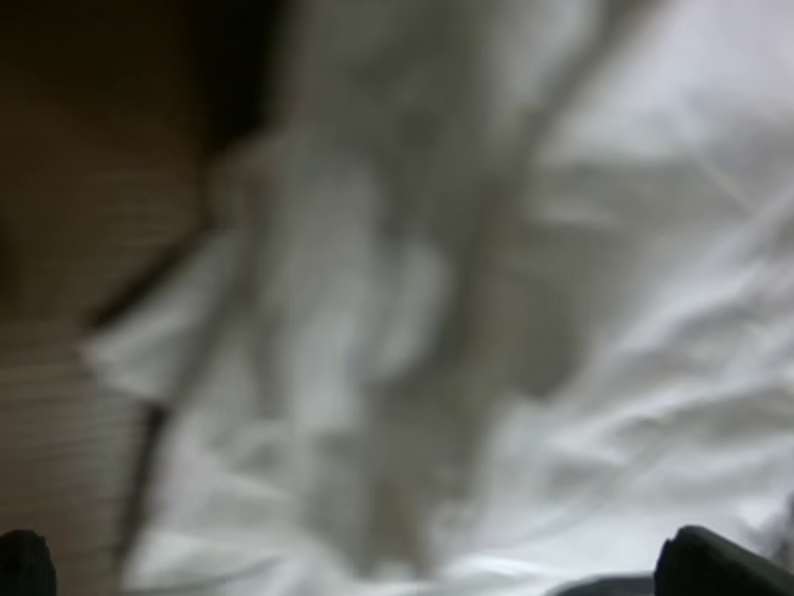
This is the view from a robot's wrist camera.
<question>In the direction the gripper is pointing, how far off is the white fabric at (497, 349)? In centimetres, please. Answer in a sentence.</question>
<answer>Along the gripper's pointing direction, the white fabric at (497, 349) lies ahead of the fingertips by 2.9 centimeters.</answer>
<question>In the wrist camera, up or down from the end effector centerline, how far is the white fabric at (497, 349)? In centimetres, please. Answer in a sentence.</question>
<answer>In the gripper frame, the vertical correction needed to align with the white fabric at (497, 349) is 2.1 centimeters up.</answer>
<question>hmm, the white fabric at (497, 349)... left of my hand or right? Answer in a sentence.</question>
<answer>With respect to the fingers, the white fabric at (497, 349) is located on the right.</answer>
